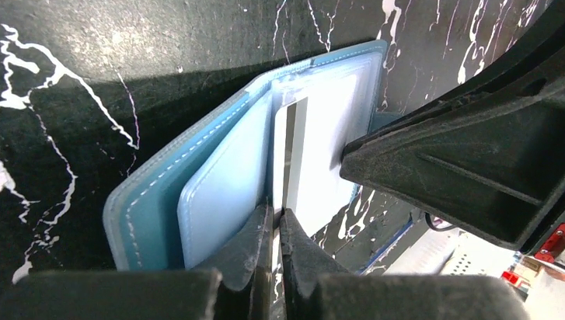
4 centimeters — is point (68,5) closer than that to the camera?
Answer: no
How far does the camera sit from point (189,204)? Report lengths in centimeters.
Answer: Estimated at 9.4 centimeters.
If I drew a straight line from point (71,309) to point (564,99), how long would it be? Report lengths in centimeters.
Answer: Approximately 14.4 centimeters.
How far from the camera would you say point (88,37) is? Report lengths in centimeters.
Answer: Depth: 7.9 centimeters.
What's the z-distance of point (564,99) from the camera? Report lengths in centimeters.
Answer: It's 11.2 centimeters away.
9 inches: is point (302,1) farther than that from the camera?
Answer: no
